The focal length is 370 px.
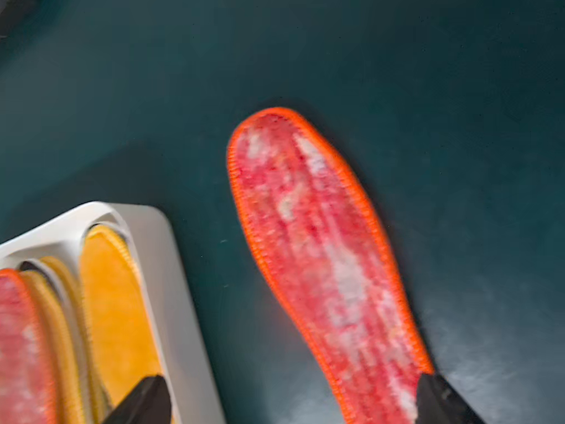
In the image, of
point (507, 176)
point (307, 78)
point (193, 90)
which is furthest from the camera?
point (193, 90)

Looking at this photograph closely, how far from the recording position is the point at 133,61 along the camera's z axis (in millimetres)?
255

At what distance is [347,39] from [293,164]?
0.07 m

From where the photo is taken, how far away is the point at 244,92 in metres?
0.22

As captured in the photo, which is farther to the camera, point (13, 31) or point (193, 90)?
point (13, 31)

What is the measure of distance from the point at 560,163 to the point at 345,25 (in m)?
0.12

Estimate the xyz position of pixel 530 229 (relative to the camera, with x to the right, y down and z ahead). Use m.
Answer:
(0.112, 0.007, 0.170)

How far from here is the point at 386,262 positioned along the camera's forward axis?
19.2 centimetres

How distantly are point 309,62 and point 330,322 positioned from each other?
134mm

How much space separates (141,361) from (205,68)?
0.17 m

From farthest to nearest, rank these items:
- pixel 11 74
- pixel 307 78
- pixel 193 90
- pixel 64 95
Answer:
pixel 11 74 > pixel 64 95 > pixel 193 90 > pixel 307 78

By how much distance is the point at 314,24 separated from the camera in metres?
0.20

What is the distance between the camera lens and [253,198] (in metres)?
0.22

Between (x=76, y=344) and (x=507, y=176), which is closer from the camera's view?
(x=507, y=176)

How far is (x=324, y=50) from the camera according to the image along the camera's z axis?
20.0 cm

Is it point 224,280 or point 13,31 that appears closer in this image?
point 224,280

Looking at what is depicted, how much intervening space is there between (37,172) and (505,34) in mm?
341

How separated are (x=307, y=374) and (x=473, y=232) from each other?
4.68 inches

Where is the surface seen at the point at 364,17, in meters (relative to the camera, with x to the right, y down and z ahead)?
(0.043, -0.095, 0.190)

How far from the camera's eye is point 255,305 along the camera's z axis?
0.764 feet

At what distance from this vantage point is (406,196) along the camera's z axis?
19.1 centimetres

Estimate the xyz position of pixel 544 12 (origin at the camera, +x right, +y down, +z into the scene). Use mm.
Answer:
(114, -81, 159)

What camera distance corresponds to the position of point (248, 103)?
222mm
